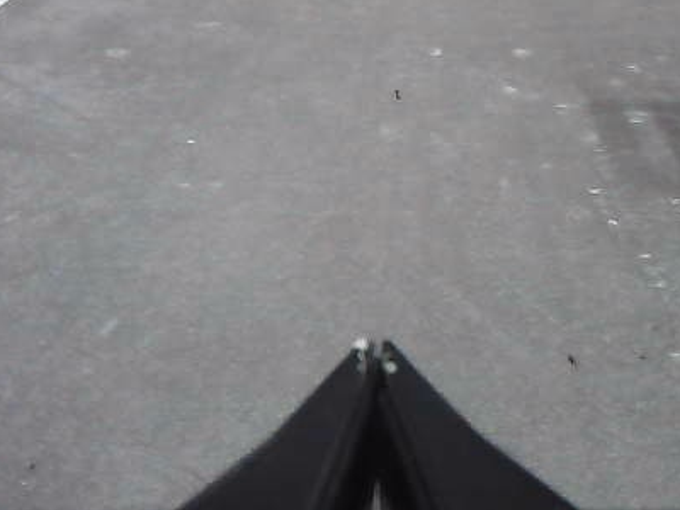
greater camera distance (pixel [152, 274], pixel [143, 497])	pixel [152, 274]
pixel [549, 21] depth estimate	24.6 in
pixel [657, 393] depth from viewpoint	11.5 in
